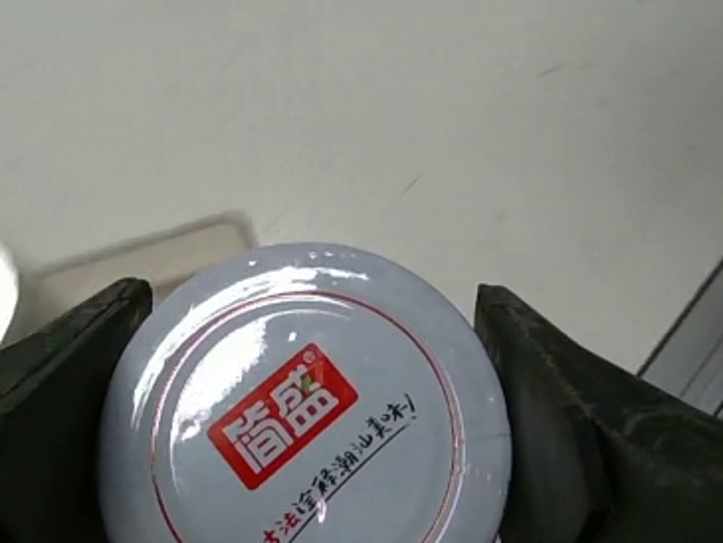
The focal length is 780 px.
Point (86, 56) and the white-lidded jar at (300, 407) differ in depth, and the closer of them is the white-lidded jar at (300, 407).
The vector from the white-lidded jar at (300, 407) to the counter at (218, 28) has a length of 41 centimetres.
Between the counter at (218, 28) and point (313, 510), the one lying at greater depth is the counter at (218, 28).
